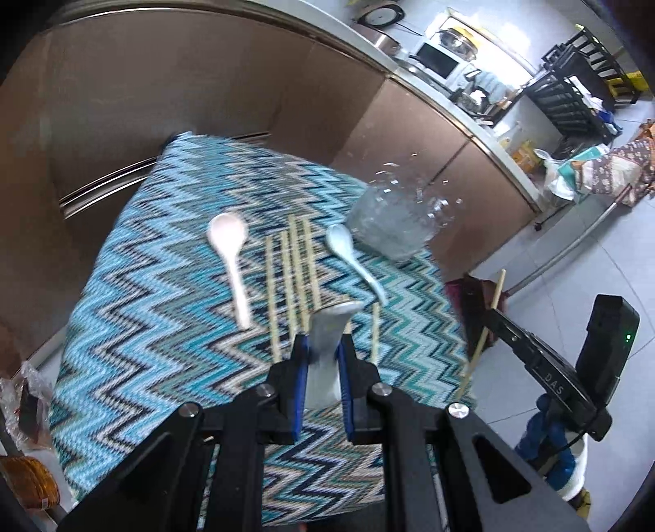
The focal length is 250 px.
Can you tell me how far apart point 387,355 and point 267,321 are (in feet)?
0.554

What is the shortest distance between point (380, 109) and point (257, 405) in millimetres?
1196

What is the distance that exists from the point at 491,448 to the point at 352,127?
121.5cm

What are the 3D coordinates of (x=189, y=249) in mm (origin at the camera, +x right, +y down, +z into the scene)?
(-166, -33, 278)

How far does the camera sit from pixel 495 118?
101.1 centimetres

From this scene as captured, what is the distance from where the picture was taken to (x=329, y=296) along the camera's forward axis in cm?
34.0

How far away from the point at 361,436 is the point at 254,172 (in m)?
0.439

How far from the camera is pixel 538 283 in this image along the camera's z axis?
708 mm

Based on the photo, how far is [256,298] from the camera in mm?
286

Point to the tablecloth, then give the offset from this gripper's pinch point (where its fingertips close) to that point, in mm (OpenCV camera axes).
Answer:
(164, 311), offset (-168, 3, 93)

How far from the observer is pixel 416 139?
0.931 meters

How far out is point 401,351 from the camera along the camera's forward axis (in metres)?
0.341

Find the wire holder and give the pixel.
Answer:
[393,229]

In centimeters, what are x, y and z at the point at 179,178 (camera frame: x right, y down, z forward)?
(-22.8, -15.2, 32.6)

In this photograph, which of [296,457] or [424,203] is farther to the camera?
[424,203]

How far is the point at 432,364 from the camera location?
1.170 ft

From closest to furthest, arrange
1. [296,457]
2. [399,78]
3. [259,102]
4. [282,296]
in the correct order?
[296,457] → [282,296] → [259,102] → [399,78]

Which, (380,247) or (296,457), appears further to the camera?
(380,247)

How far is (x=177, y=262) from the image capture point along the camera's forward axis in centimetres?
26.0
